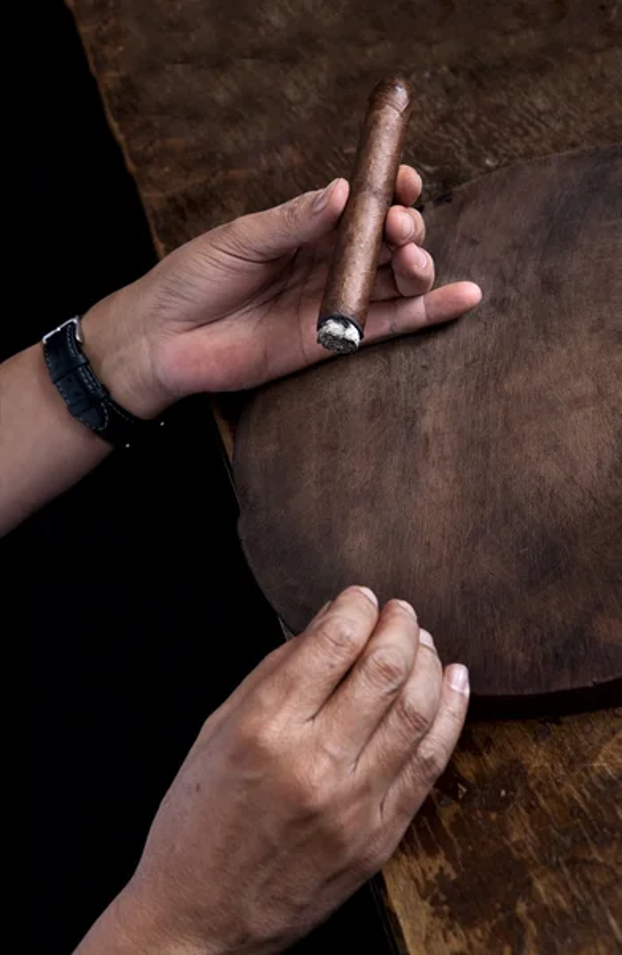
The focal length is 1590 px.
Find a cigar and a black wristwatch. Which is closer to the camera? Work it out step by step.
Cigar: at (363, 217), depth ≈ 69.5 cm
Black wristwatch: at (88, 389), depth ≈ 82.1 cm
Comparison: 69.5 < 82.1
Closer: cigar
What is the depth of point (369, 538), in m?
0.694
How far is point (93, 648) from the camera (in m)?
1.030
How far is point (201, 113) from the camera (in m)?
0.901
